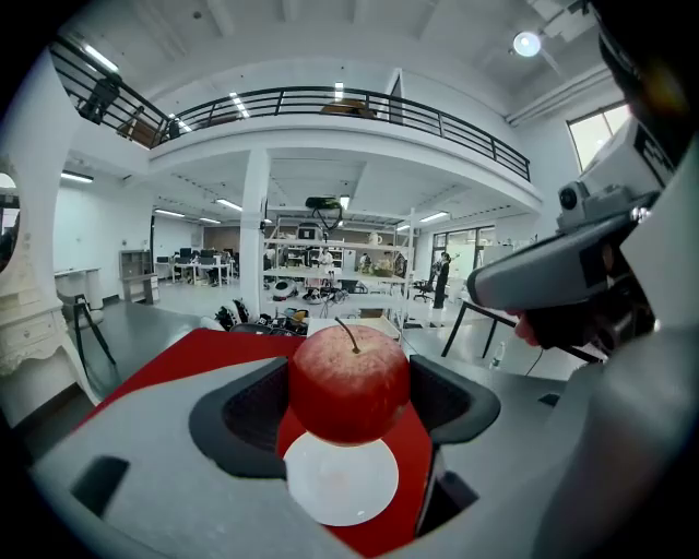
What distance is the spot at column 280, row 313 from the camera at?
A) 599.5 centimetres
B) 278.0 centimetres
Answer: B)
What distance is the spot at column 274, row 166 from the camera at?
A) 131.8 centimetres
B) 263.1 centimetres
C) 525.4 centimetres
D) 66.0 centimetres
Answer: B)
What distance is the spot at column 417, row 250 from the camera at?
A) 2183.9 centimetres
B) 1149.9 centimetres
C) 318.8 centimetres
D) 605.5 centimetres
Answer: D)
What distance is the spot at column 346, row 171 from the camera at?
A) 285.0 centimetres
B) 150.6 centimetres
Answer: A)
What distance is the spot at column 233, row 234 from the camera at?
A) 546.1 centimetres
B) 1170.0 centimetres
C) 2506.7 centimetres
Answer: A)
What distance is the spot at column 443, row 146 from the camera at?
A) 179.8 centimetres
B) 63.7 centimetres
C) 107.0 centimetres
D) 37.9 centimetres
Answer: A)
